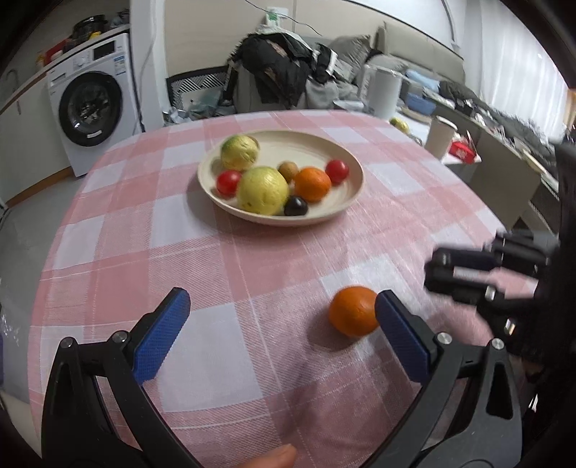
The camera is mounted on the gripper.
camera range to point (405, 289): 18 centimetres.
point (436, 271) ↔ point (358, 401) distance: 11 centimetres.
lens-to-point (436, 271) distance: 12 centimetres.
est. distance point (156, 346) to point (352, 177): 27 centimetres.
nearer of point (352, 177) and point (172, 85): Point (352, 177).
